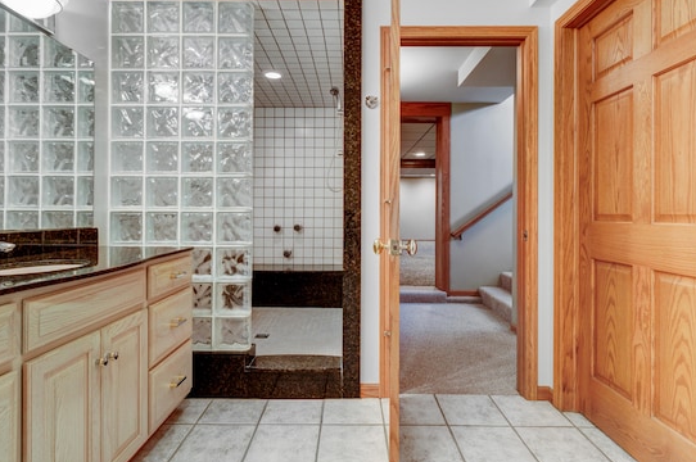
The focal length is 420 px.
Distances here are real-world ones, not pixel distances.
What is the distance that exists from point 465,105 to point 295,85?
1.93m

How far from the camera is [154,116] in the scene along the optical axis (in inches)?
84.3

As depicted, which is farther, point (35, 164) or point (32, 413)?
point (35, 164)

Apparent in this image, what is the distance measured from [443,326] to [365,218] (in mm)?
1728

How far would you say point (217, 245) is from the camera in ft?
7.21

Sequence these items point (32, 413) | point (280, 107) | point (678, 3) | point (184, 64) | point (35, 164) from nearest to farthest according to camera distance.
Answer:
1. point (32, 413)
2. point (678, 3)
3. point (35, 164)
4. point (184, 64)
5. point (280, 107)

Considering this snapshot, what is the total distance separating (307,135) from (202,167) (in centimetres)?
240

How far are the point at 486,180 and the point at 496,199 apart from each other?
233 millimetres

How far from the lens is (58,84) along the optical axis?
1.85 meters

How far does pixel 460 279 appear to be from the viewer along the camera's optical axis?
14.8 ft

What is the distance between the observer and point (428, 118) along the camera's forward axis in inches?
180

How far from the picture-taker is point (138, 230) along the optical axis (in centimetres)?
218

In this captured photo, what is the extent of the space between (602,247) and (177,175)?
2038 millimetres

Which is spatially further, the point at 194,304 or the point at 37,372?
the point at 194,304

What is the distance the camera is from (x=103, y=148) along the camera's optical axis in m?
2.11

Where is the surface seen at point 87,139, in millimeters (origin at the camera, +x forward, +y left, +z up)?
(2008, 1251, 443)

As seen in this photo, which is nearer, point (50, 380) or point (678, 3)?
point (50, 380)

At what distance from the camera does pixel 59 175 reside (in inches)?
74.9

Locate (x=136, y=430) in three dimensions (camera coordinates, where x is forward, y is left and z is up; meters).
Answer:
(1.51, 0.75, -0.71)

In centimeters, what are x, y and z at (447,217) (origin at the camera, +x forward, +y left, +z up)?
(450, -105, 15)

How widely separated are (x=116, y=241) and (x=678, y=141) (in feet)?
8.09

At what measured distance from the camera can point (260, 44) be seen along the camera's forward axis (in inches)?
108

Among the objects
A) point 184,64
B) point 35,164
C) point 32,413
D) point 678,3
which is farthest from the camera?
point 184,64
